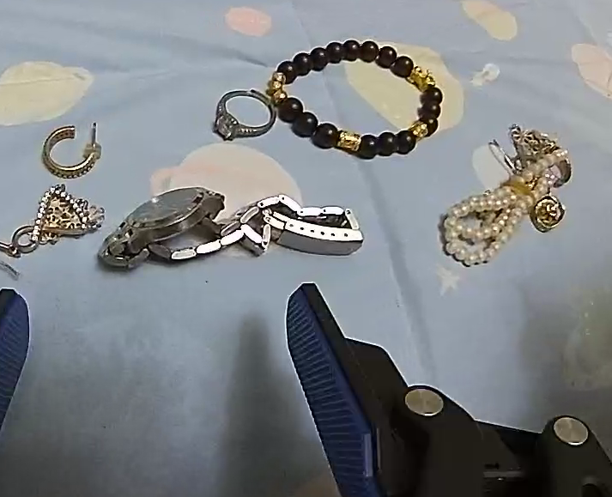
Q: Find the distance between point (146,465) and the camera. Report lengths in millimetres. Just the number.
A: 119
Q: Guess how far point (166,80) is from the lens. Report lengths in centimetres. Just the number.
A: 17
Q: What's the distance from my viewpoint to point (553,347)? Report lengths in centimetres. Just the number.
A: 17
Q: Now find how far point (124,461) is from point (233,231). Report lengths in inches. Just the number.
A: 3
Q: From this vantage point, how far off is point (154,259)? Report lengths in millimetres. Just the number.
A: 144
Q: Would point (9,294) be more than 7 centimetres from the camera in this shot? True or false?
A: true
